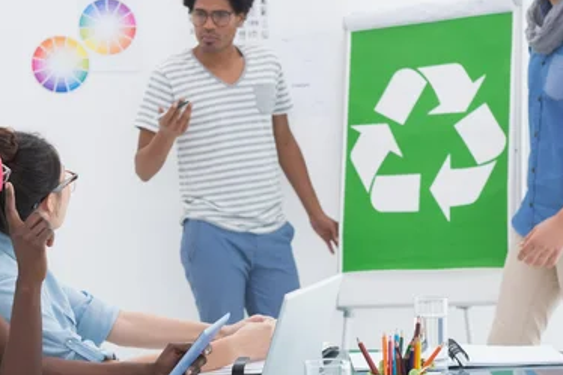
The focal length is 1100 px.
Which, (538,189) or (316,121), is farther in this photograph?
(316,121)

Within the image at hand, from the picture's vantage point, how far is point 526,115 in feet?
11.6

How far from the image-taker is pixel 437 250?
3475mm

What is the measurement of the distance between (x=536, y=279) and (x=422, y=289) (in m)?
0.72

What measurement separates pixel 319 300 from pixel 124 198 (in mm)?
2259

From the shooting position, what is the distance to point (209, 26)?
11.2 ft

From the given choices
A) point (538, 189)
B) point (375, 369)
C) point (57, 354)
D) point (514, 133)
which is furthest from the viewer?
point (514, 133)

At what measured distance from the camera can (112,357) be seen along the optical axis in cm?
210

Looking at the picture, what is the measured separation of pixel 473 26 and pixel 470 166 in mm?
443

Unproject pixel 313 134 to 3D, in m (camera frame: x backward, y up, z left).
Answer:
(-3.76, 0.18, -0.11)

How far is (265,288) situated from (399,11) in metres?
0.99

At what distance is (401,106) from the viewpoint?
3536mm

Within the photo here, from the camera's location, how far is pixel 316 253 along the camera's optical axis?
379 cm

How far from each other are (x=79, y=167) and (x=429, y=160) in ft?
4.11

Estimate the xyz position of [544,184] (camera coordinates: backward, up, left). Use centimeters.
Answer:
(-281, 1, -67)

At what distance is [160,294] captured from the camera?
3.90 meters

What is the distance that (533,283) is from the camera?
2.79m

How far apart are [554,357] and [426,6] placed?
70.4 inches

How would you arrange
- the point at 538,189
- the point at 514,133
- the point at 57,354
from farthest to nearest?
the point at 514,133, the point at 538,189, the point at 57,354

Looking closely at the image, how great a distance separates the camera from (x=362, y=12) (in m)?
3.63

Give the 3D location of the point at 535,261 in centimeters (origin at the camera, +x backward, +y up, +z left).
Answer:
(-267, -18, -62)

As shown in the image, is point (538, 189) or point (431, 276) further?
point (431, 276)
